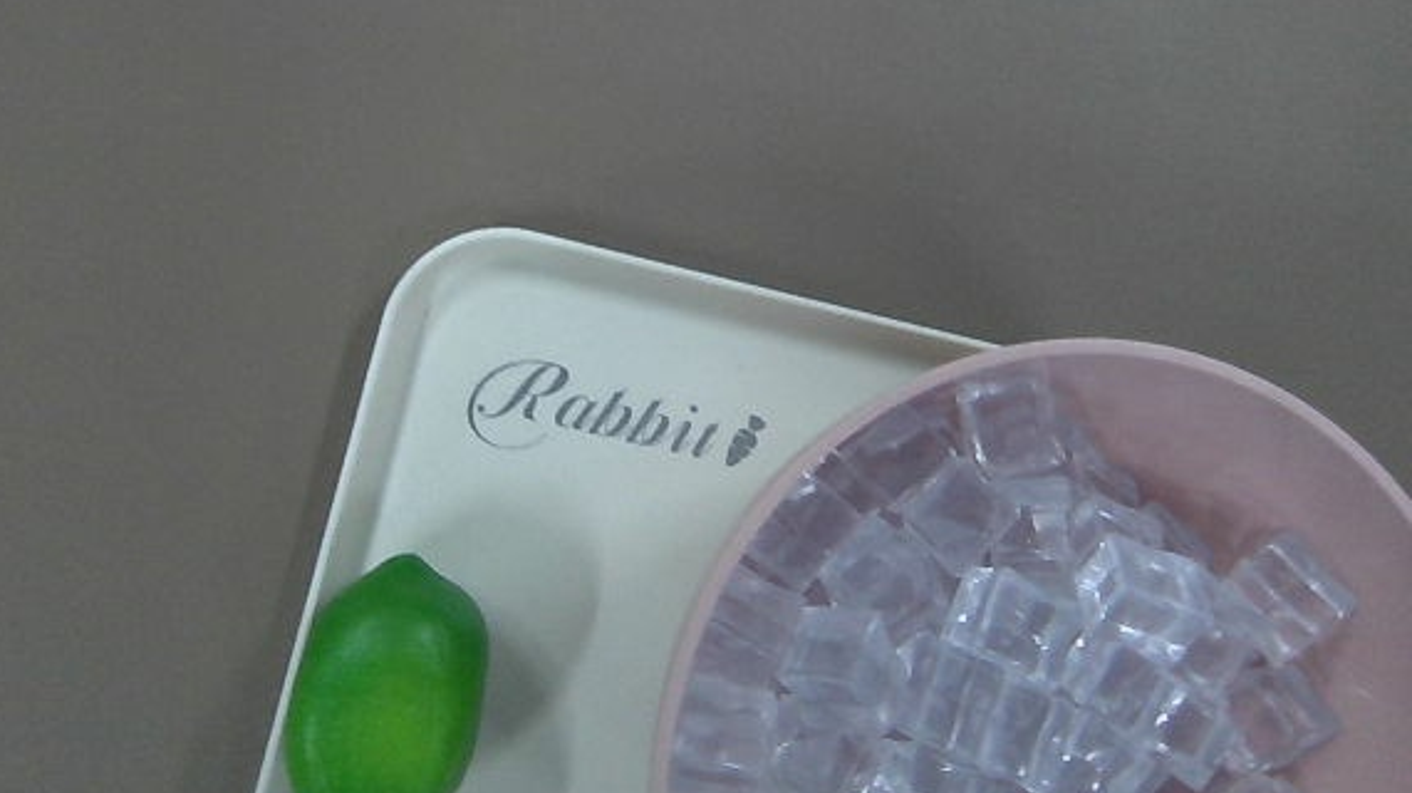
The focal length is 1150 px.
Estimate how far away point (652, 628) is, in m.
0.337
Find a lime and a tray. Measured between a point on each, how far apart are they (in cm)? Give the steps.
Lime: at (385, 697), depth ≈ 28.1 cm
Tray: at (578, 412), depth ≈ 33.9 cm
Gap across the image ≈ 7.7 cm
Depth gap = 33.9 - 28.1 = 5.8 cm
Straight-line distance = √(gap across the image² + depth gap²) = √(7.7² + 5.8²) = 9.6 cm
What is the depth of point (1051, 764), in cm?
28.0
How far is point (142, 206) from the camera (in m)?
0.331
